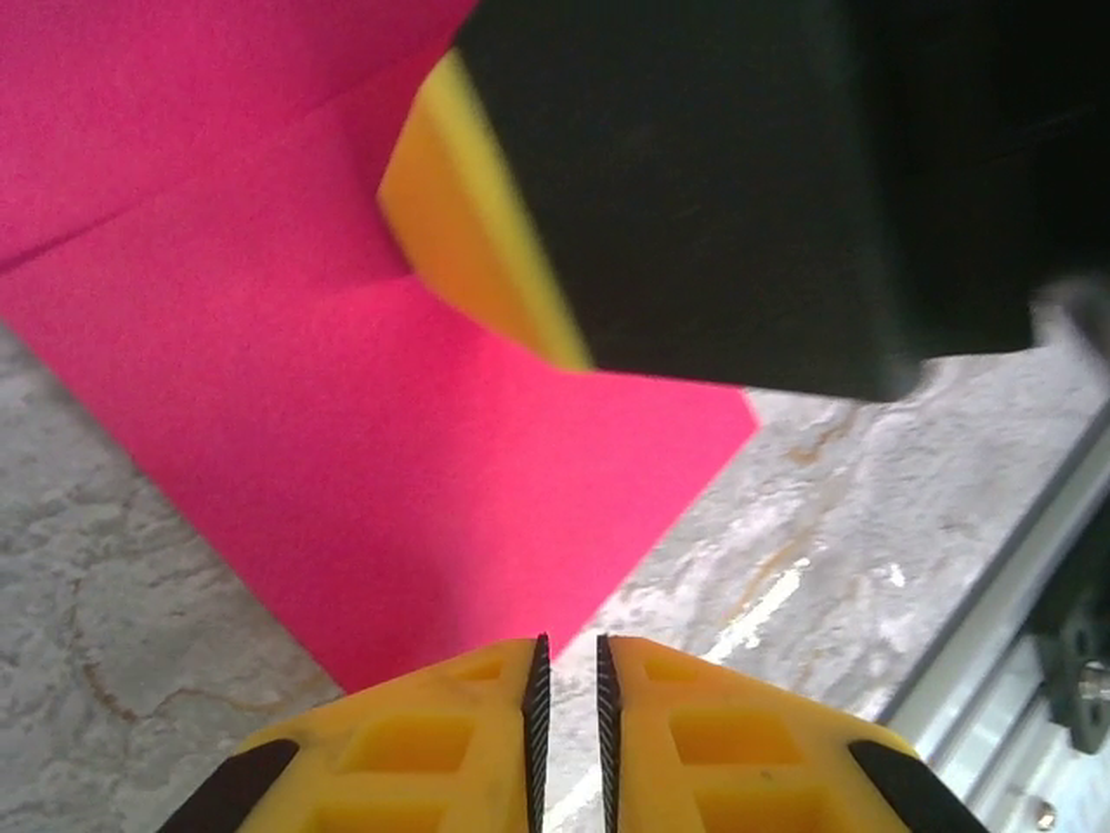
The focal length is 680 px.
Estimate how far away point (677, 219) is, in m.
0.06
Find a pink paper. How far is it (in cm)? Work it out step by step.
Location: (425, 495)
Endpoints: (187, 142), (602, 597)
Apparent span = sqrt((602 - 187)^2 + (597 - 142)^2) = 616 px
Real span ≈ 9.8 cm
Depth = focal length * real span / apparent span = 680 * 9.8 / 616 = 10.8 cm
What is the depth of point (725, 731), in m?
0.07
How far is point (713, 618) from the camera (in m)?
0.15
